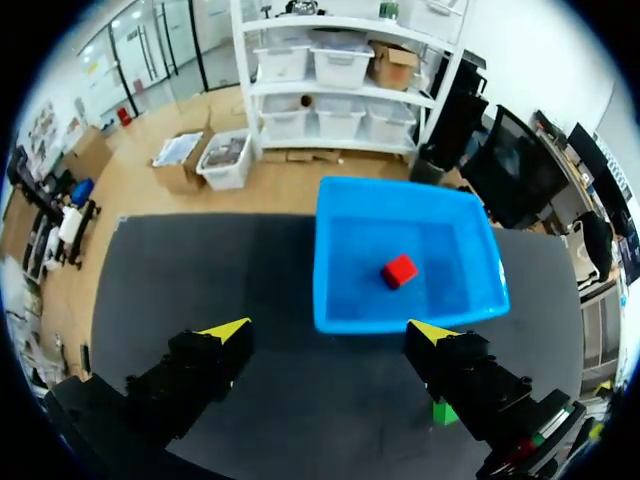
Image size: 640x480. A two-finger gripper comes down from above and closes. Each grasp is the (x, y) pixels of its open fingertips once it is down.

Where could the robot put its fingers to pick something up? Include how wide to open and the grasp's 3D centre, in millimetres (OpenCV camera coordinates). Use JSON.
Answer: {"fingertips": [[380, 254], [411, 296]], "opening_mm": 67, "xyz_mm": [84, 38, 254]}

